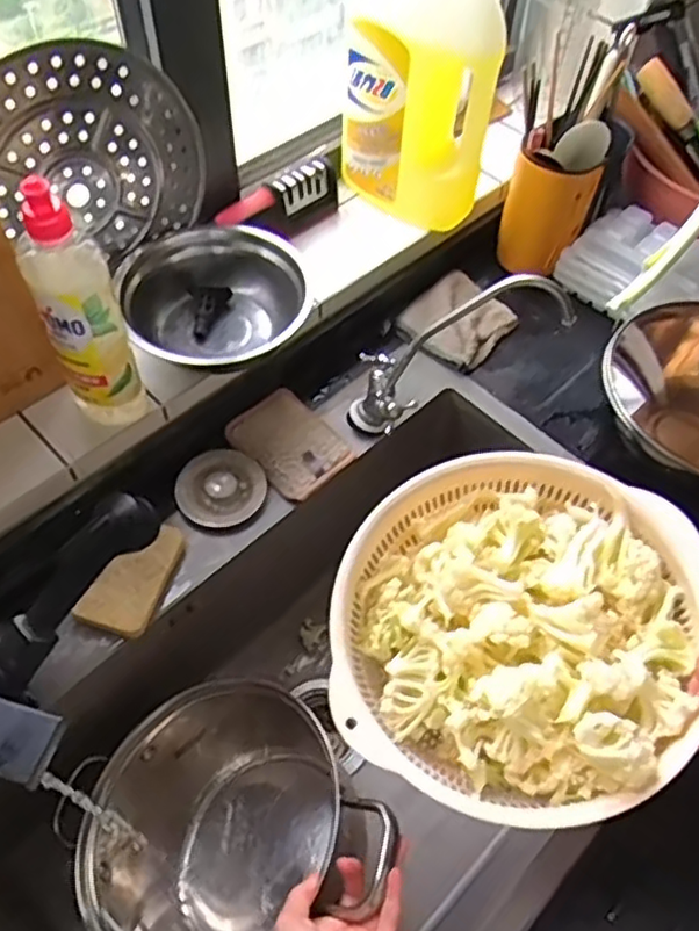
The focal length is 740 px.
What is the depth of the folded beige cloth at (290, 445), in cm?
75.2
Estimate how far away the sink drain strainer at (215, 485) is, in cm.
72.8
